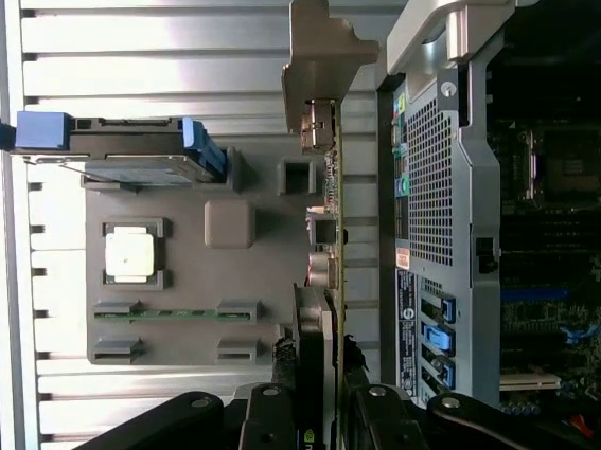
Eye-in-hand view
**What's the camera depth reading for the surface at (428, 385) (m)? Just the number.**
0.353

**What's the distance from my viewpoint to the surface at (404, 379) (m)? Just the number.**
0.379

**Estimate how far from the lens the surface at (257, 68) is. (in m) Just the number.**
0.390

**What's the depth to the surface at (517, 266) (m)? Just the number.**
0.381

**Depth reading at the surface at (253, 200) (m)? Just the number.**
0.385

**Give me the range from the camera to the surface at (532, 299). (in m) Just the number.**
0.381

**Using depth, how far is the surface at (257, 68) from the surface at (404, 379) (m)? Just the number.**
0.318

